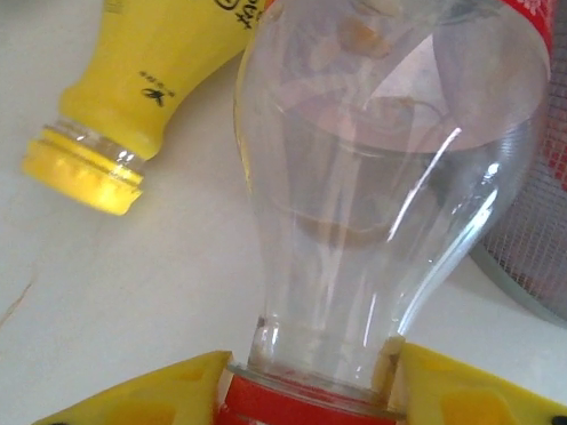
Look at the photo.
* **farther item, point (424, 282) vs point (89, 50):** point (89, 50)
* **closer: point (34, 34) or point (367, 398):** point (367, 398)
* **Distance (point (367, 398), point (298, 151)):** 4 centimeters
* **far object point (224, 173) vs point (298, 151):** point (224, 173)
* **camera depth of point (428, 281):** 8 centimeters
